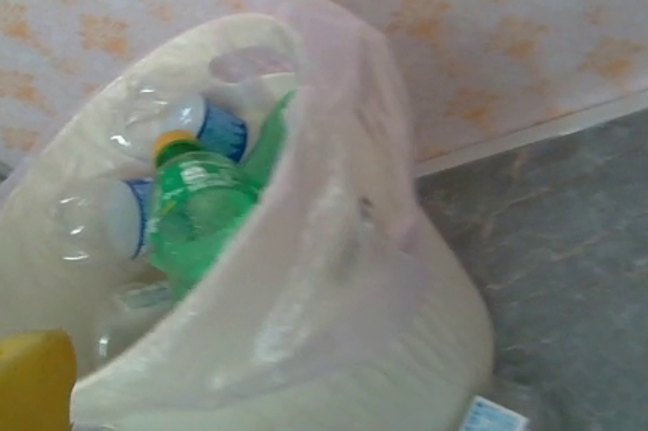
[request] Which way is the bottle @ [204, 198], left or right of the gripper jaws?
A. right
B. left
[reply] B
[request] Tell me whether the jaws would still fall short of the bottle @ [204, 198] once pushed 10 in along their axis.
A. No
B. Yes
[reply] A
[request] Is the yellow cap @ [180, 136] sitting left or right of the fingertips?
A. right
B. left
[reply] B
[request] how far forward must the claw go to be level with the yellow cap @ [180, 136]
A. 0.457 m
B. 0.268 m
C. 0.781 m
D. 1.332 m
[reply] B
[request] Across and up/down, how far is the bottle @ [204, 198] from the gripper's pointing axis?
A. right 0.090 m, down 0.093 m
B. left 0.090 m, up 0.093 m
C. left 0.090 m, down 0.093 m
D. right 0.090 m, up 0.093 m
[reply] C
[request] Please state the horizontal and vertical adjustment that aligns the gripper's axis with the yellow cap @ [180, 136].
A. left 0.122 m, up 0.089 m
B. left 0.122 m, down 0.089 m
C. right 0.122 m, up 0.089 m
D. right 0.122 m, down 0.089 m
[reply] B
